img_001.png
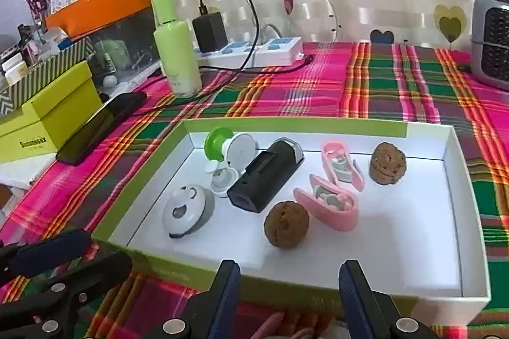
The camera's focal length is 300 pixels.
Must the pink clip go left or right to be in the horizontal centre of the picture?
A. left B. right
A. left
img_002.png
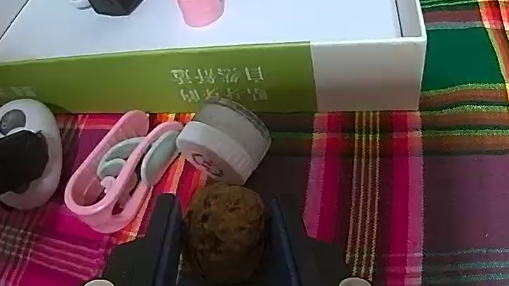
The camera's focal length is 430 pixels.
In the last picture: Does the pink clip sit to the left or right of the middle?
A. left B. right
A. left
